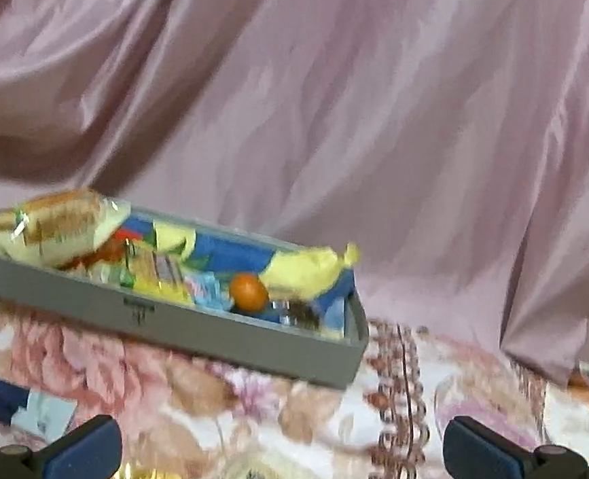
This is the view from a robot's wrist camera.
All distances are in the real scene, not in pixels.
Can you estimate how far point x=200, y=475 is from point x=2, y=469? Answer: 11.5 inches
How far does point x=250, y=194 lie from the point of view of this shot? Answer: About 26.1 inches from the camera.
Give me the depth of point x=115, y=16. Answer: Estimated at 20.9 inches.
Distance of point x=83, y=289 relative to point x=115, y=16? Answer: Just about 14.2 inches.
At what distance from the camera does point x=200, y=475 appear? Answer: About 13.1 inches.
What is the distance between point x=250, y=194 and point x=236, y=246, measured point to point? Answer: Looks like 3.8 inches.
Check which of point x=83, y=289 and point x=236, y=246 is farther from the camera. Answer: Point x=236, y=246 is the more distant one.
